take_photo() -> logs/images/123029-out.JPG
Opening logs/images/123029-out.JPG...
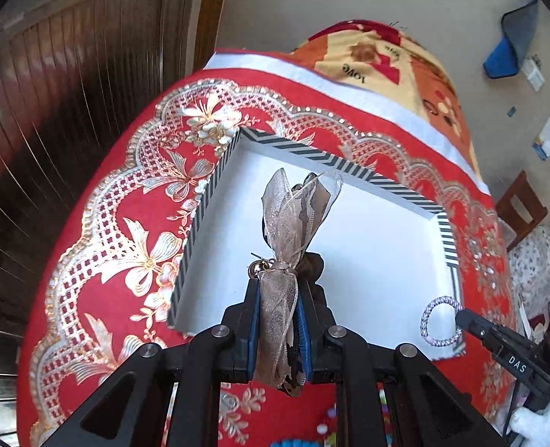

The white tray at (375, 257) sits 10 inches from the camera.
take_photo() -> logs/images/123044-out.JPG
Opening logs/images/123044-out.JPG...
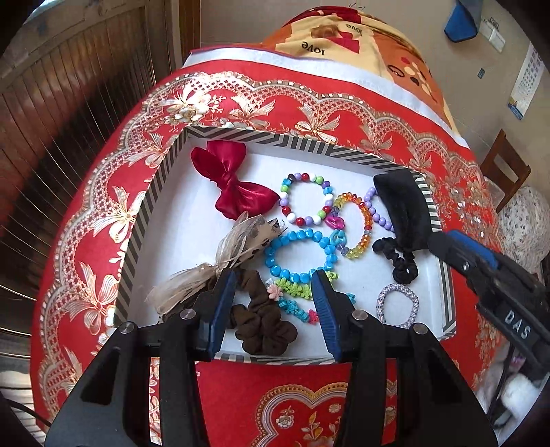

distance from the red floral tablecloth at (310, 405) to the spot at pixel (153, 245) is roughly 8 inches
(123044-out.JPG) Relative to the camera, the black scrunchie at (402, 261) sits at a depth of 8 inches.
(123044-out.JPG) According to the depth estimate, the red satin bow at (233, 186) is 8 inches from the camera.
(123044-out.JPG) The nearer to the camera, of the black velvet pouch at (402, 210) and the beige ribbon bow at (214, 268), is the beige ribbon bow.
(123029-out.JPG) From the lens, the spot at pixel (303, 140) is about 12 inches away.
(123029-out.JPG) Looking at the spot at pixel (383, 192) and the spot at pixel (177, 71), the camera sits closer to the spot at pixel (383, 192).
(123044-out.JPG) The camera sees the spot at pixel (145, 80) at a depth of 16 inches.
